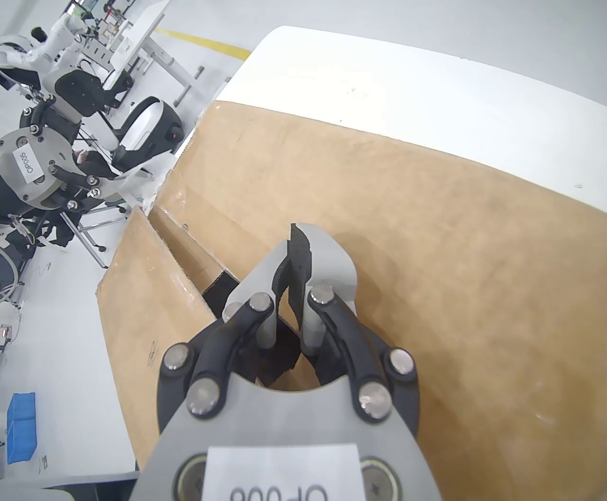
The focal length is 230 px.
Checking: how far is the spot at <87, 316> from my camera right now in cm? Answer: Around 194.0 centimeters
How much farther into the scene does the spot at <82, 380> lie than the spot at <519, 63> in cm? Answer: Around 90.9 centimeters
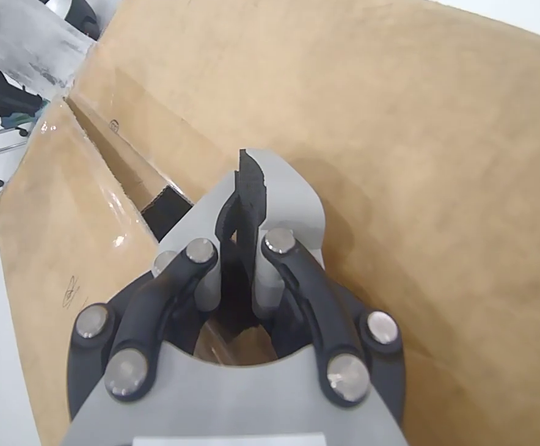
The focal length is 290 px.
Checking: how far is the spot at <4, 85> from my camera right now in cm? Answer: Around 147.0 centimeters
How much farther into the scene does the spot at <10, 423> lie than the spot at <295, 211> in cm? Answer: Around 141.2 centimeters
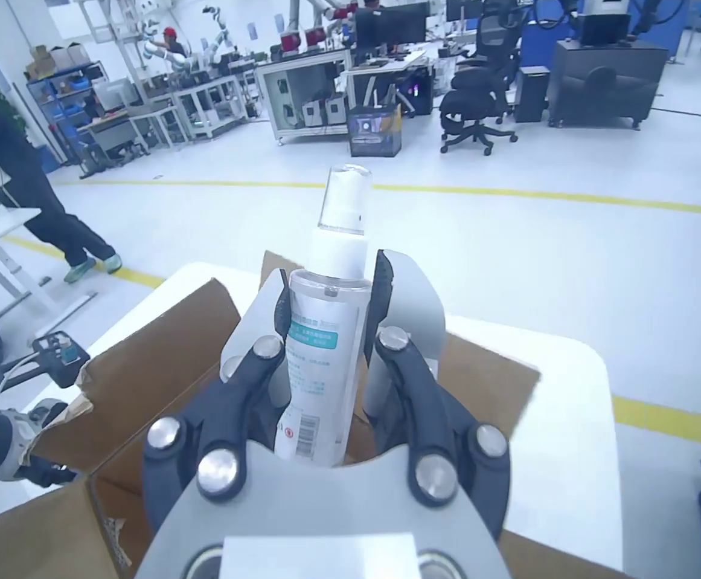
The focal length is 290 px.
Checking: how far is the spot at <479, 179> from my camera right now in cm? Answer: Around 217.9 centimeters
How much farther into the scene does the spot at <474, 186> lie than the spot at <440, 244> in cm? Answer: Around 40.4 centimeters
